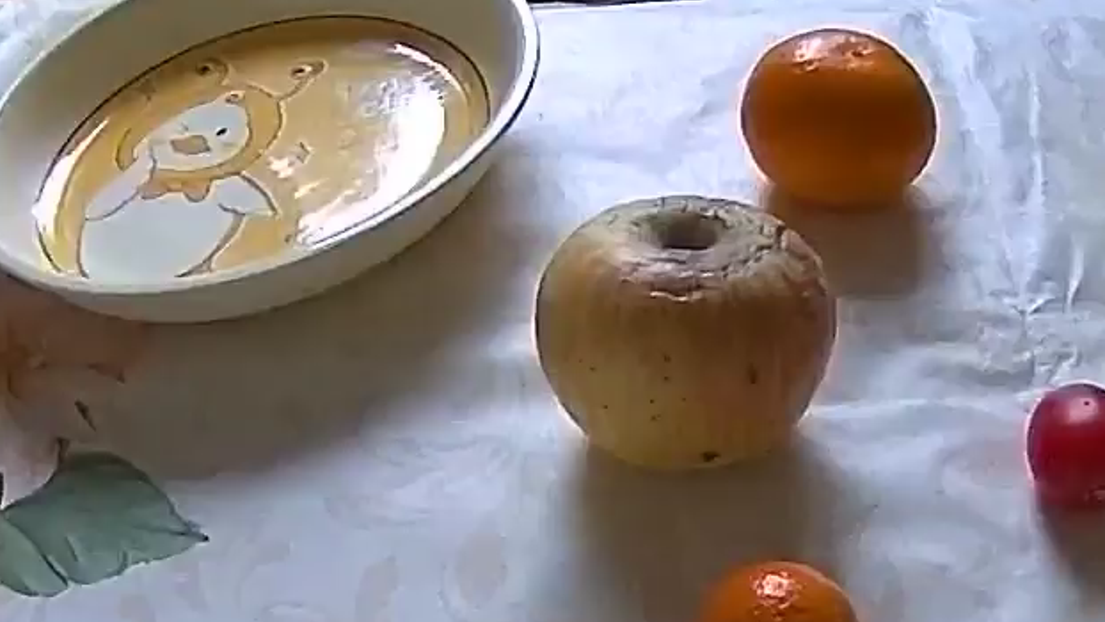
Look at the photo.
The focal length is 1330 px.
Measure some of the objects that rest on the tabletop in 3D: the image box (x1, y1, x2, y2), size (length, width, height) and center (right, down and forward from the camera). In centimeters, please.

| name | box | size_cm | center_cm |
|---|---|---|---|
| yellow red apple | [535, 195, 835, 469] | [5.9, 5.7, 5.6] | [3.1, 1.4, 31.1] |

